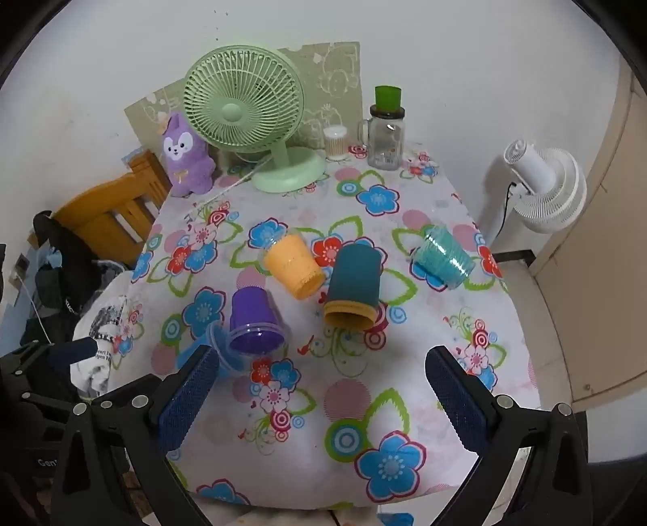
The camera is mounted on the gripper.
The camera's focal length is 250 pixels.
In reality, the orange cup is 6.0 centimeters wide.
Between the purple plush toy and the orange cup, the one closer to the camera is the orange cup.
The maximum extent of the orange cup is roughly 9.3 centimeters.
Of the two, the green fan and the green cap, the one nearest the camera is the green fan.
